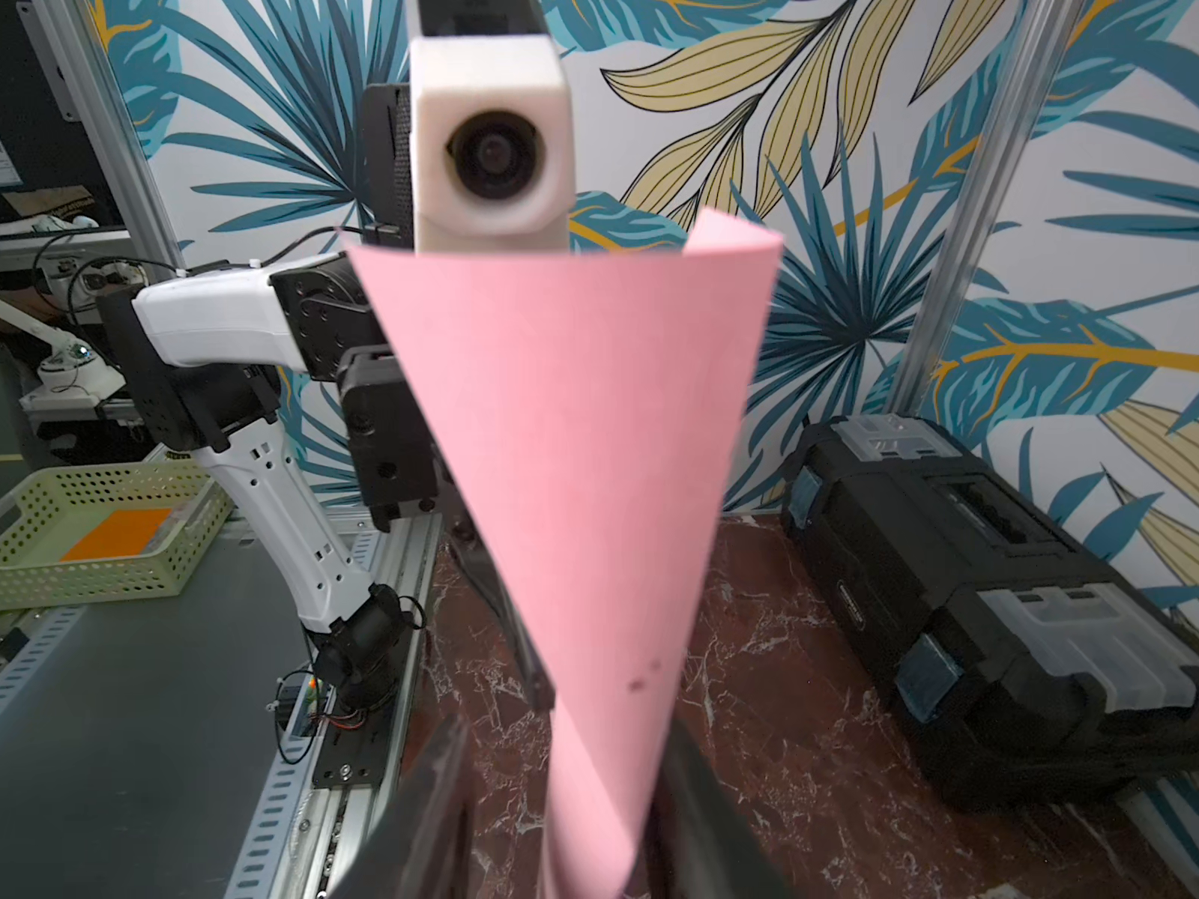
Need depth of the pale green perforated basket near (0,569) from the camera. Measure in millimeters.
around 655 mm
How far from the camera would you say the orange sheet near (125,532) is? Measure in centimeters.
around 80.9 cm
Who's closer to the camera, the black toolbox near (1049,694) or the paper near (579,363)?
the paper
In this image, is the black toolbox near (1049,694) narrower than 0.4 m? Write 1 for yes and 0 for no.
1
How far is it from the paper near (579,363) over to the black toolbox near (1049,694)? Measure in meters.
around 0.560 m
